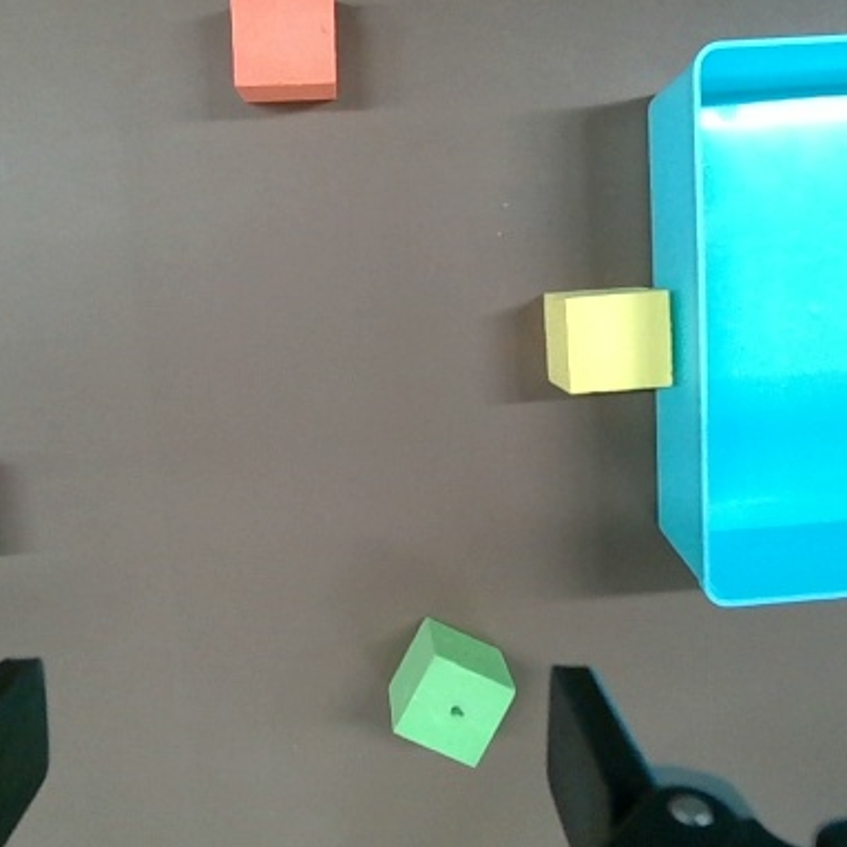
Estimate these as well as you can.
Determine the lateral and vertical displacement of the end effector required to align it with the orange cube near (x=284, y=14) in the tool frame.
30mm left; 227mm up
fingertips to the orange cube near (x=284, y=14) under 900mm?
yep
